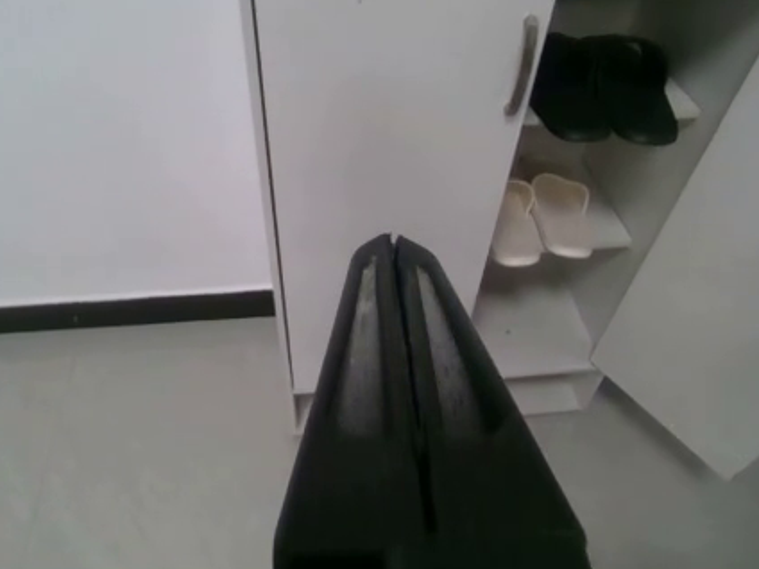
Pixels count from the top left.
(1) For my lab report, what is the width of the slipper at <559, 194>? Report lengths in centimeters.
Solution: 7.6 cm
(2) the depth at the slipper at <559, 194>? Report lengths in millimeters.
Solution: 836 mm
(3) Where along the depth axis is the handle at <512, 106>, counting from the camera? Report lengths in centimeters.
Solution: 51.9 cm
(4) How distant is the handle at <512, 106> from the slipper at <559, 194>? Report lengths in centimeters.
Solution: 35.5 cm
